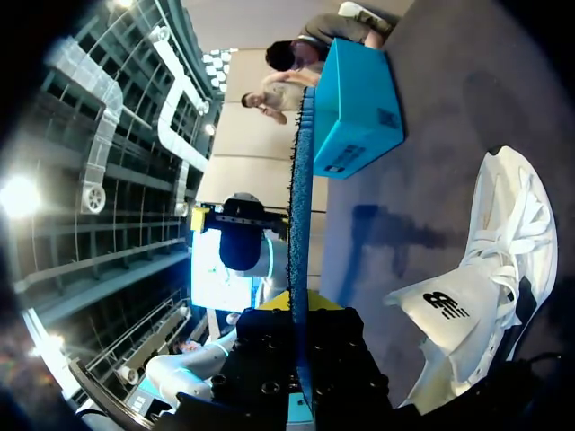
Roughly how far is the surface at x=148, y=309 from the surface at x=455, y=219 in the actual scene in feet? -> The distance is about 23.6 ft.
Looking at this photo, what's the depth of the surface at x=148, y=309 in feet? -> Roughly 13.9 ft from the viewpoint.
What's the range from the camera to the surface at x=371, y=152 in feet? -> The camera is 1.3 ft from the surface at x=371, y=152.
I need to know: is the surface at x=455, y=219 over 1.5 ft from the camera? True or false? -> False
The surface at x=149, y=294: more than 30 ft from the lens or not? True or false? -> False
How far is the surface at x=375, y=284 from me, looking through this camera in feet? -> 1.3 ft, roughly.
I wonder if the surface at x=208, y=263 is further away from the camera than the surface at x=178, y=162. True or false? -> False
